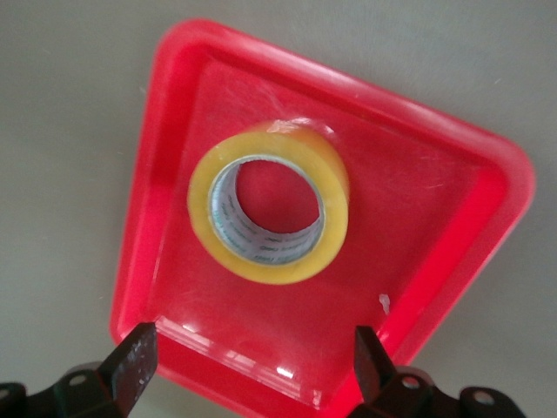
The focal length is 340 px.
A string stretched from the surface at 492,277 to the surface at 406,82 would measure 16.3cm.
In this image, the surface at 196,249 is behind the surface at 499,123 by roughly 9.5cm.
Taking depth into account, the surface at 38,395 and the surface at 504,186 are 25.2cm apart.
